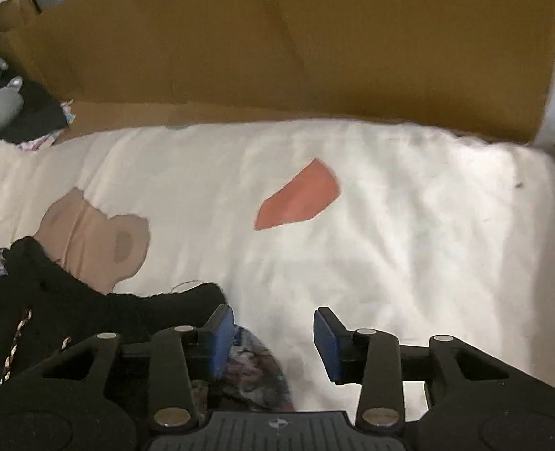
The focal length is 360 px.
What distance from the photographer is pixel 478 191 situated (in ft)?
0.798

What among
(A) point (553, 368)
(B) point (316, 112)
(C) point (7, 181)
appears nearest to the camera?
(A) point (553, 368)

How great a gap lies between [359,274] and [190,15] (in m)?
0.337

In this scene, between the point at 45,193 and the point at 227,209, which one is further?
the point at 45,193

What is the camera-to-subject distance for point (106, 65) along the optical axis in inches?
19.80

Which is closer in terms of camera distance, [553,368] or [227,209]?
[553,368]

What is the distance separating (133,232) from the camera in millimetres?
323

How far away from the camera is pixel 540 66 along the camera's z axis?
205 mm

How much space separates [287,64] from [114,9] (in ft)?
0.904

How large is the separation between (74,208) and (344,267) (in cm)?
31.9

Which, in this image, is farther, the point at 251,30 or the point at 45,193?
the point at 45,193

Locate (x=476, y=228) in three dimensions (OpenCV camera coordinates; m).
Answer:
(0.146, 0.002, 0.229)

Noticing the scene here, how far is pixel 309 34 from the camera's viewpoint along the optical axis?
30.1 cm

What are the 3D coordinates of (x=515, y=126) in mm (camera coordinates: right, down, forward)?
(223, -94, 266)

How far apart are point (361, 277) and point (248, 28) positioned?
275mm

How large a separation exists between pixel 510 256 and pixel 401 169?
0.116 m

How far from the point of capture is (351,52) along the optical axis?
0.973ft

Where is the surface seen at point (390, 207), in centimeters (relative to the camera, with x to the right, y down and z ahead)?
(8.8, -1.4, 26.6)

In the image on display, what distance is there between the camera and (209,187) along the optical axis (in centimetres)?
33.7

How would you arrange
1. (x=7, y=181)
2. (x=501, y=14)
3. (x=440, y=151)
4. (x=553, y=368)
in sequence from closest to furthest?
1. (x=553, y=368)
2. (x=501, y=14)
3. (x=440, y=151)
4. (x=7, y=181)

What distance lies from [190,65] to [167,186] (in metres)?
0.181

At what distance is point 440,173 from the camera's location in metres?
0.261

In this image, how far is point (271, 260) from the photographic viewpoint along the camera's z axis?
270 mm
